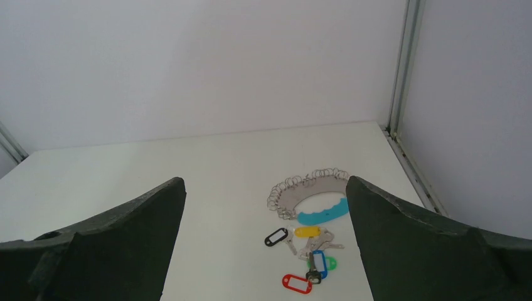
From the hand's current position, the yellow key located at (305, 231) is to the right.
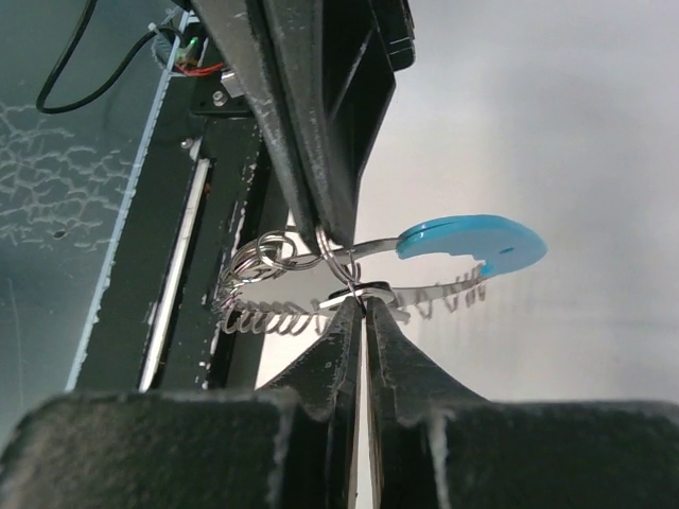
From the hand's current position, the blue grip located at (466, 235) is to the right.
